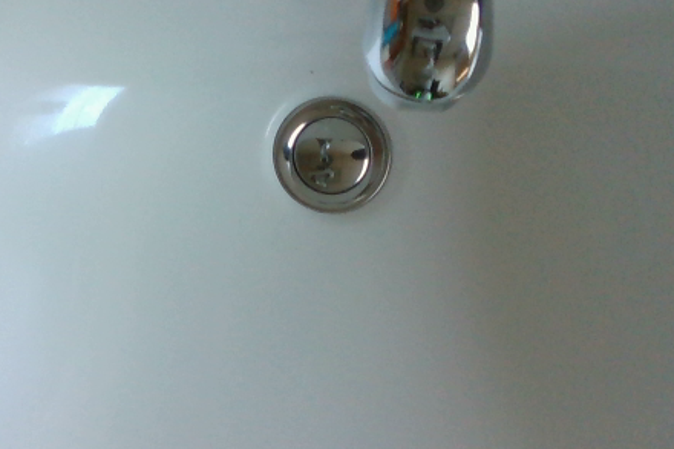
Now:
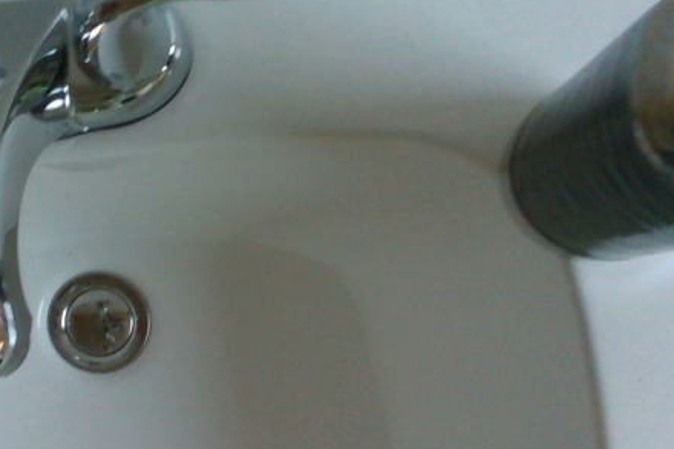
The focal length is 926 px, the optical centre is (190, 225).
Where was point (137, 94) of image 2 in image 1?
out of view
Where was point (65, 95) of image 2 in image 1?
out of view
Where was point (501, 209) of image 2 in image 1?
out of view
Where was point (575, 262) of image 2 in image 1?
out of view
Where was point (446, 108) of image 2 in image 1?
out of view
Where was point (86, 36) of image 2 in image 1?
out of view
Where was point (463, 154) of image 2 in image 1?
out of view
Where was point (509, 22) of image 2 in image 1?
out of view
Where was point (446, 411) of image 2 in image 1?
out of view
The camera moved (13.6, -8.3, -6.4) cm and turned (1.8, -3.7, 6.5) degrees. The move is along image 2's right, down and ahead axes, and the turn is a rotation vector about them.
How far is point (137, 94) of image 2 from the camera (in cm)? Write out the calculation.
Match in image 1: out of view, so can't triangulate
Depth ≈ 33.3 cm
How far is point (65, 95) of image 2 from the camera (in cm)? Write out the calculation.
Match in image 1: out of view, so can't triangulate
Depth ≈ 32.9 cm
